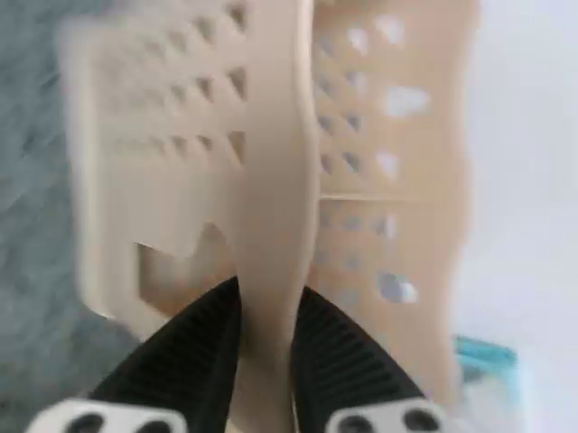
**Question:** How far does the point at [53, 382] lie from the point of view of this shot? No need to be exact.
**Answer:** 10 in

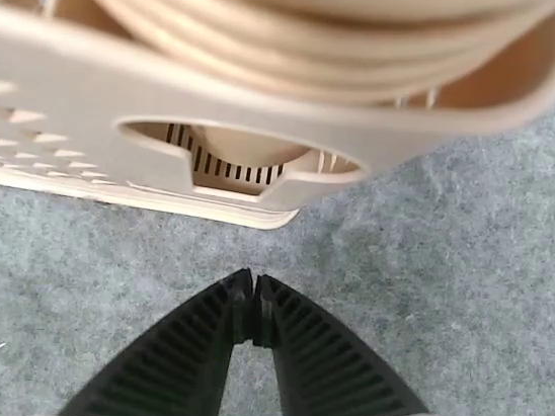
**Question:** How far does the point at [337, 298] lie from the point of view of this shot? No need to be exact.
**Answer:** 8 in

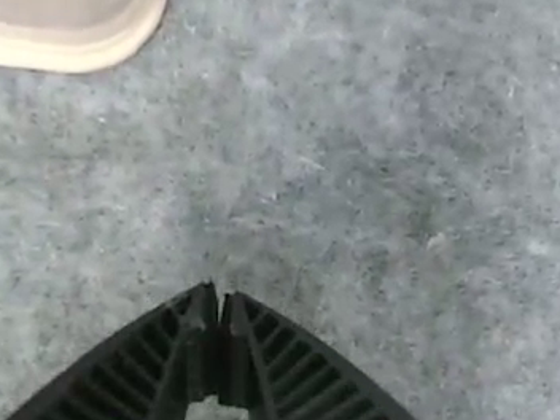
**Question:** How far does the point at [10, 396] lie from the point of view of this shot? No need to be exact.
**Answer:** 5 in

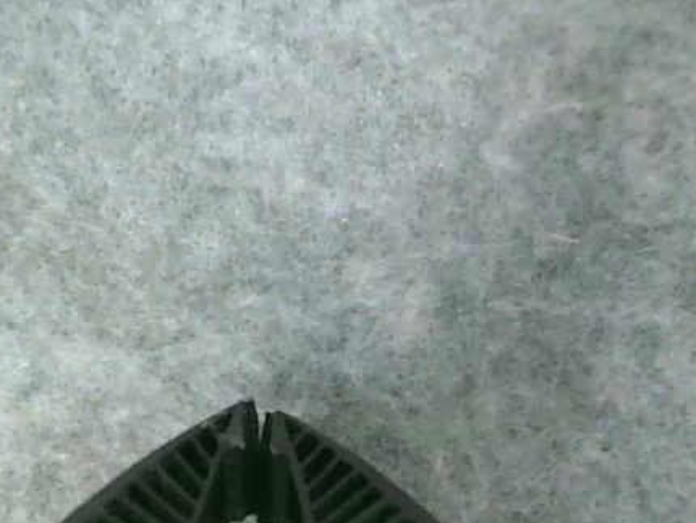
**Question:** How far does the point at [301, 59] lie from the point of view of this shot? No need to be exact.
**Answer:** 6 in

